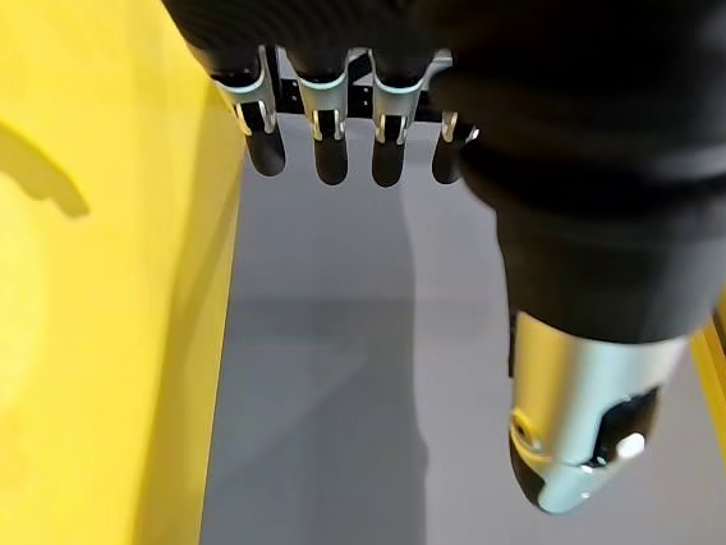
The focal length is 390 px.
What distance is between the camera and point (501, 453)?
653mm

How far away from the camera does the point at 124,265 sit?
23.2 centimetres

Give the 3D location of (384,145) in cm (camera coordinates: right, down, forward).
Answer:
(0.9, -5.1, 15.4)

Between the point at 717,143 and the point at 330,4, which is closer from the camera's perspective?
the point at 717,143

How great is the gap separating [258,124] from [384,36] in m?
0.080

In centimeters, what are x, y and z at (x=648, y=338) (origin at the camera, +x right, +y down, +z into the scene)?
(4.6, 1.1, 6.0)

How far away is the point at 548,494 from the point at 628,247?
0.070m

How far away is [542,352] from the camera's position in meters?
0.070

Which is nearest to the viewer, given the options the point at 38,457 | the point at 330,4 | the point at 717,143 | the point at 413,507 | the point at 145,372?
the point at 717,143

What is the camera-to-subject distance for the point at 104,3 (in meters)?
0.197

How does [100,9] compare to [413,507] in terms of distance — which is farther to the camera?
[413,507]

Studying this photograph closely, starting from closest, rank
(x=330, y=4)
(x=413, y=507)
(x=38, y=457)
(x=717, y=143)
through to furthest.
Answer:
(x=717, y=143) < (x=330, y=4) < (x=38, y=457) < (x=413, y=507)

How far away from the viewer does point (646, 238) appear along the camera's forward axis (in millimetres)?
51

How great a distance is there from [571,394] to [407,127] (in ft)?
0.368

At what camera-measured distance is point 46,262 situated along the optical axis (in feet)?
0.545

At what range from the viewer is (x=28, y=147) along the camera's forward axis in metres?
0.152

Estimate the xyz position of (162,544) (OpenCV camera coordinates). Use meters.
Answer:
(-0.160, 0.217, 0.315)

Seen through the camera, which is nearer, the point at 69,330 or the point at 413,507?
the point at 69,330

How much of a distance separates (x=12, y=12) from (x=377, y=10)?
5.95 inches

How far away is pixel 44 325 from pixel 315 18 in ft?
0.558

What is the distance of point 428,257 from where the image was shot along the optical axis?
30.35 inches

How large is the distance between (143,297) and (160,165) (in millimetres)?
91

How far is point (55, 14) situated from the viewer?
16.2cm
